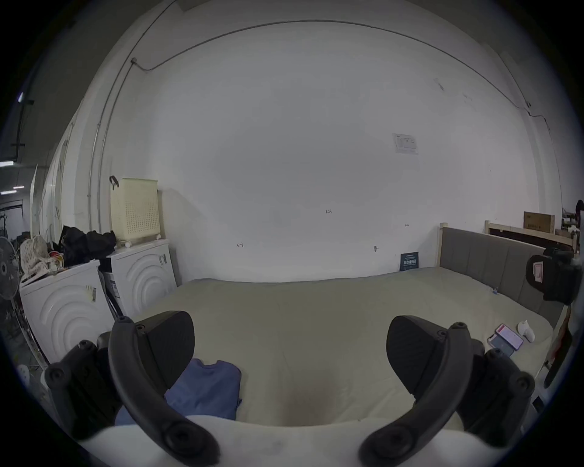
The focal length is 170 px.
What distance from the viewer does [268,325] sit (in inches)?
26.12

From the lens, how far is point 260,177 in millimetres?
1134

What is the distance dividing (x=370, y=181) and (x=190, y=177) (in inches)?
53.28

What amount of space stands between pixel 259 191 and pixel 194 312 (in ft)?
2.799

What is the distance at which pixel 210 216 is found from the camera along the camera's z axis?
3.935 ft

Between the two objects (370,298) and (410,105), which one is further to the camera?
(410,105)

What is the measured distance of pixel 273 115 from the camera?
1059 mm

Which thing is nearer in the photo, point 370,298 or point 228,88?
point 370,298

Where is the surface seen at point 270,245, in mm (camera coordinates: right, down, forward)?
(-149, 76, 1190)

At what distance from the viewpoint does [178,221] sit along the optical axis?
4.027 ft

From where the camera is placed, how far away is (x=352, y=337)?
54.2 centimetres

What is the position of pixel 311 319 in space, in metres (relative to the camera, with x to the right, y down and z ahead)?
(0.083, 0.371, 0.694)

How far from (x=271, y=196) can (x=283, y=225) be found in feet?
0.692

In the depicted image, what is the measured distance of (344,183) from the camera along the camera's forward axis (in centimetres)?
110.4

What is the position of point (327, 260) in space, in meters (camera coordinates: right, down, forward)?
(0.244, 0.180, 1.175)

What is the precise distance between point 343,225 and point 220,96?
4.677 feet

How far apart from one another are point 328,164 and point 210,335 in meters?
1.177

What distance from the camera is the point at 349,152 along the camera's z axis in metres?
1.072

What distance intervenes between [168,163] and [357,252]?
169.2 centimetres

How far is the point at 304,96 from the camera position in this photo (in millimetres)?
1021
